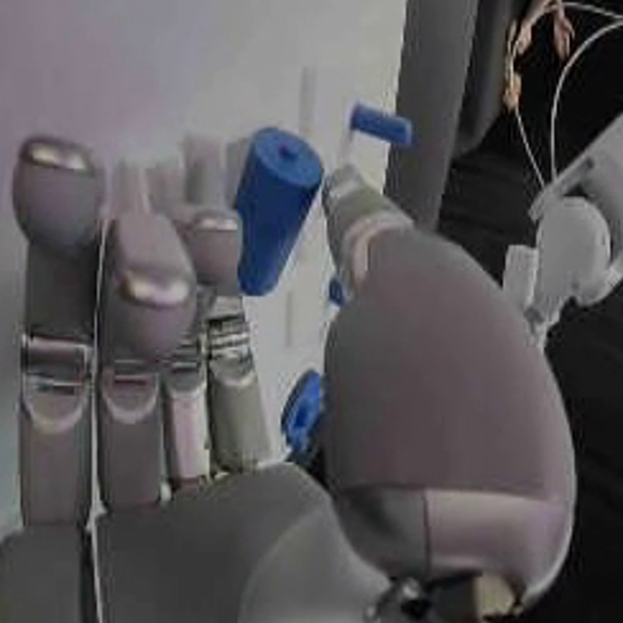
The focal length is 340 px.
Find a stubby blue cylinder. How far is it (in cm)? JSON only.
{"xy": [279, 180], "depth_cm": 13.7}
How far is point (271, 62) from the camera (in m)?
0.158
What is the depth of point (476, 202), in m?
1.875
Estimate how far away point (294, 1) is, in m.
0.155
